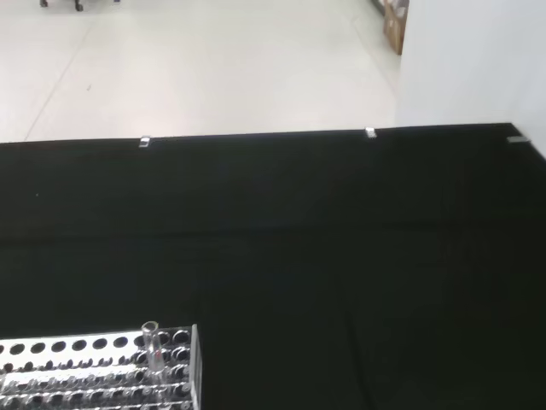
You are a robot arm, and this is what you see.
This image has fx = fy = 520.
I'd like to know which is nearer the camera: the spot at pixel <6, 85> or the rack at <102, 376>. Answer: I'd say the rack at <102, 376>.
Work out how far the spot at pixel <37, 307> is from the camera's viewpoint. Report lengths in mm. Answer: 747 mm from the camera.
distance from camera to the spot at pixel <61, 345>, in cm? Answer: 61.8 cm or so.
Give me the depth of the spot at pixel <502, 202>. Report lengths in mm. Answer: I'd estimate 952 mm.
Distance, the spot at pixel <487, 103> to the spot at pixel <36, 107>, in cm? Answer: 219.3 cm or so.
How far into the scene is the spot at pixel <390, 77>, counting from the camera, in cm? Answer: Depth: 294.0 cm.
